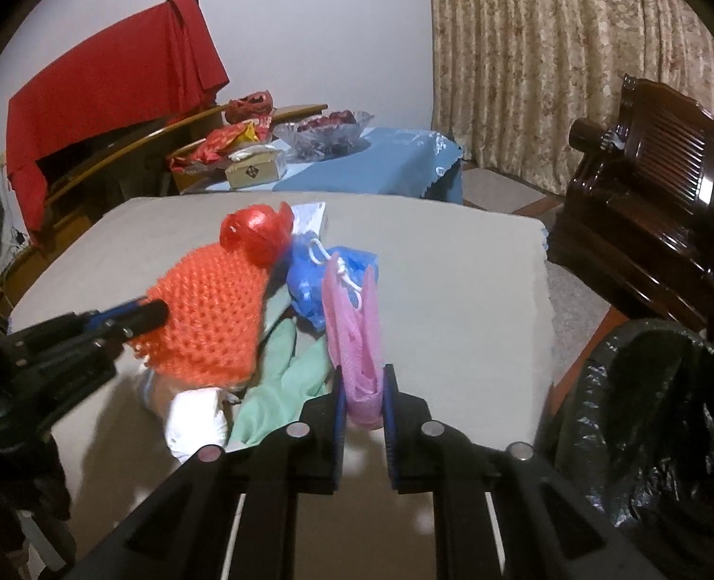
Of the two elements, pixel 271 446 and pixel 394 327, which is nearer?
pixel 271 446

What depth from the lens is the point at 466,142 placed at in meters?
2.02

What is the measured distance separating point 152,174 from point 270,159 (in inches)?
44.65

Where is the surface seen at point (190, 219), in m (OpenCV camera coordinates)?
(-0.331, -0.141, 0.501)

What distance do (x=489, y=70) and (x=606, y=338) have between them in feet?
7.26

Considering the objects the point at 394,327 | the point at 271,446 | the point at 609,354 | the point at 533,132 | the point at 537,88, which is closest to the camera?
the point at 271,446

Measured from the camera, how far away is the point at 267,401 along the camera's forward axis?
0.18 metres

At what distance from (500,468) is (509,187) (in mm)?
2026

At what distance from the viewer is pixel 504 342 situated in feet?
0.72

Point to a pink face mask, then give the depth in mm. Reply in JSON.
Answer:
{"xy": [354, 336], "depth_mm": 125}

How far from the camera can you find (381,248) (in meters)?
0.34

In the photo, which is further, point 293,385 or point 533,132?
point 533,132

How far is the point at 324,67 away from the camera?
150.8 centimetres

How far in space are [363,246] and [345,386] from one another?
25.0 centimetres

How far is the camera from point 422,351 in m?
0.23

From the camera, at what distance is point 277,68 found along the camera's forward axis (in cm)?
136.8

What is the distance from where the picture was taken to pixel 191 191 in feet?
2.13

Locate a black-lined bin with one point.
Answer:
[658,431]

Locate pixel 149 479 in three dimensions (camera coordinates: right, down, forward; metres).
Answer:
(-0.166, 0.147, 0.149)
